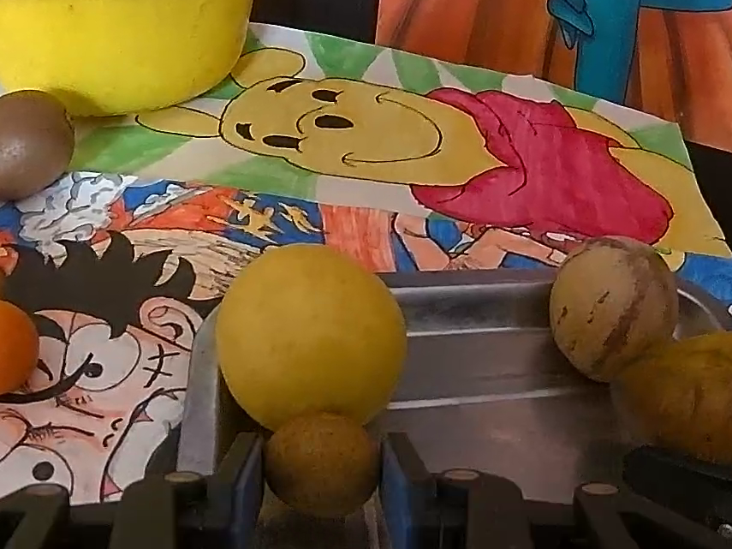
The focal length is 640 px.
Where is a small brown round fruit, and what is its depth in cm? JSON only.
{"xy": [319, 458], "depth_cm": 13.5}
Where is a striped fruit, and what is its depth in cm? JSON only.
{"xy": [614, 305], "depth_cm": 18.8}
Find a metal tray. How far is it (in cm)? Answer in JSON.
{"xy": [486, 377], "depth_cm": 21.3}
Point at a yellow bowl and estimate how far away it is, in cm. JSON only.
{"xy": [117, 36], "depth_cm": 30.2}
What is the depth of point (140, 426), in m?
0.190
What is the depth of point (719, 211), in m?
0.713
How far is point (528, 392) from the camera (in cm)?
20.8
